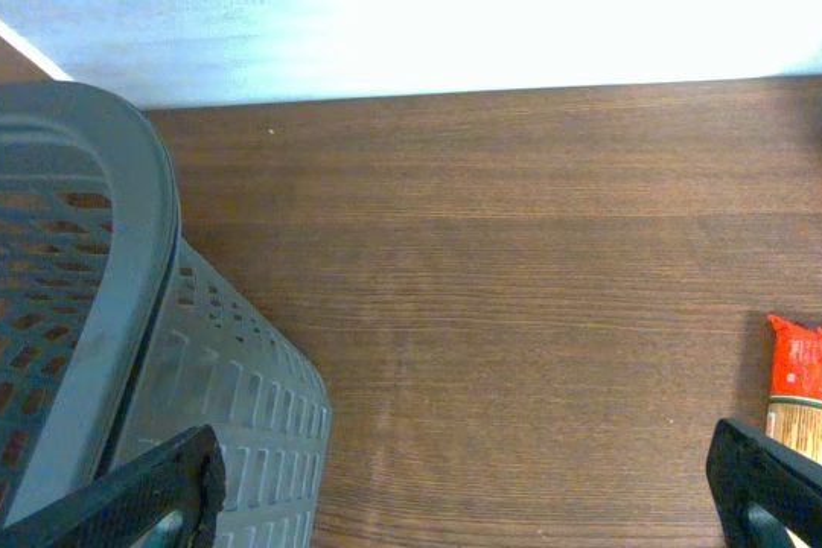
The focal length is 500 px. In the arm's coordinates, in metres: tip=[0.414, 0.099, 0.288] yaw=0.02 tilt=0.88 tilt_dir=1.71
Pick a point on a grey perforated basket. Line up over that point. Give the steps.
Grey perforated basket: pixel (134, 352)
Where the gripper would land: (519, 480)
Offset right in the picture ≈ -0.099 m
Offset up in the picture ≈ 0.028 m
Picture right, in the arm's axes = (cos(yaw), sin(yaw)) = (cos(0.02), sin(0.02)) = (1.000, 0.020)
Picture up, in the arm's axes = (-sin(yaw), cos(yaw)) = (-0.020, 1.000)
Move = offset right × picture right + offset up × picture up = -0.099 × (1.000, 0.020) + 0.028 × (-0.020, 1.000) = (-0.100, 0.026) m
New position = tip + move = (0.414, 0.099) + (-0.100, 0.026) = (0.314, 0.125) m
Length of the move = √((-0.100)² + 0.026²) = 0.103 m
Lined up already (within 0.02 m)? 0.103 ≥ 0.02, so no
